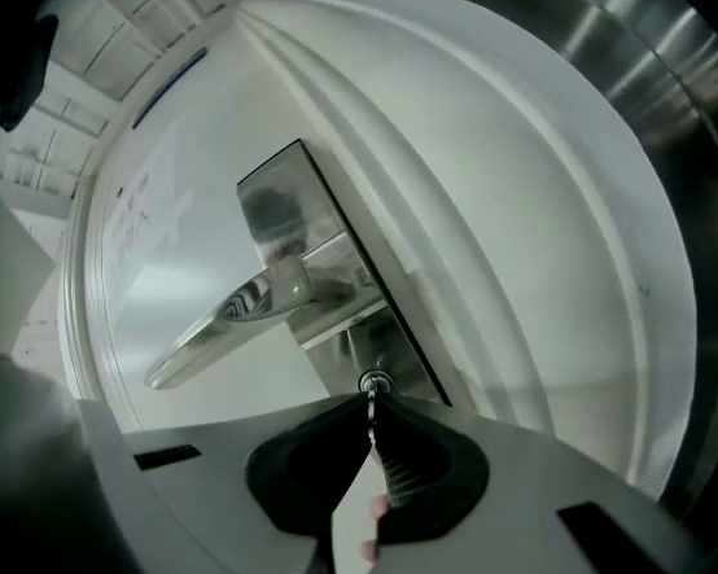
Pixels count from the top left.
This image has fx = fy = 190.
<question>What's the depth of the spot at (254, 231) in this frame? Use inches. No need to be exact. Just the number.</question>
<answer>6</answer>
<question>What's the distance from my viewpoint to the spot at (513, 149)? Use inches. No need to be exact. Just the number.</question>
<answer>3</answer>
<question>I want to know how far the spot at (425, 211) is from the camera. Use inches. No need to be exact. Just the number.</question>
<answer>4</answer>
<question>Estimate the camera's range to the spot at (455, 353). Use inches. No need to be exact. Just the number.</question>
<answer>4</answer>
